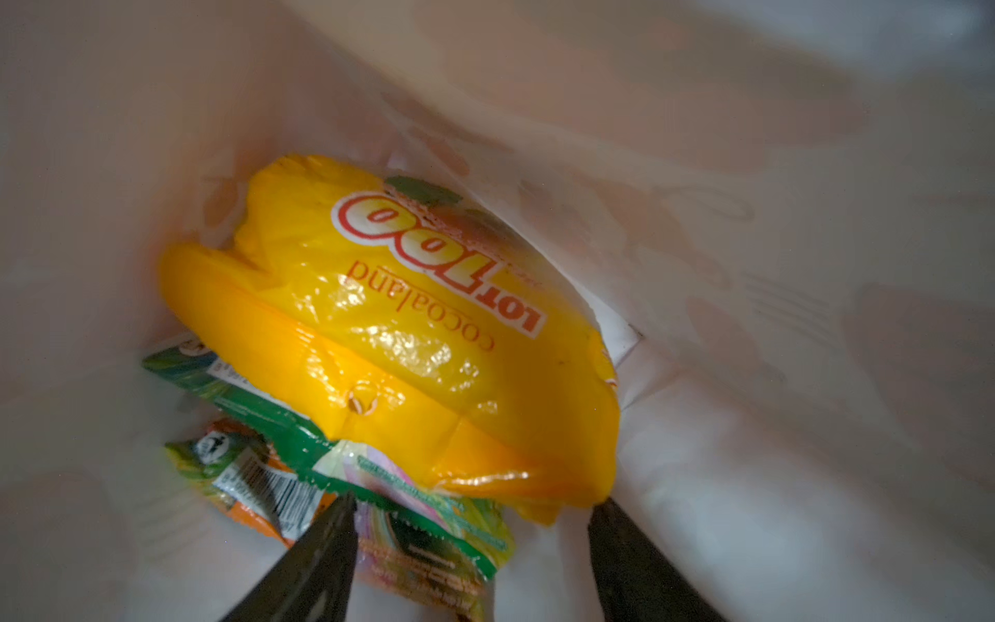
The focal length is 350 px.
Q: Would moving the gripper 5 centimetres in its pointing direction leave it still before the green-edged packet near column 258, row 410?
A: Nope.
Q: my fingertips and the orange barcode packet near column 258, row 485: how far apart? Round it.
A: Roughly 8 centimetres.
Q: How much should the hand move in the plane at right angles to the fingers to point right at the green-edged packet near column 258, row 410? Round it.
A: Left 7 centimetres / up 1 centimetre.
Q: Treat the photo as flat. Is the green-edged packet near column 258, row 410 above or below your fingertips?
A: In the photo, the green-edged packet near column 258, row 410 is above the fingertips.
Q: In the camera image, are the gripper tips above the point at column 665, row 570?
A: Yep.
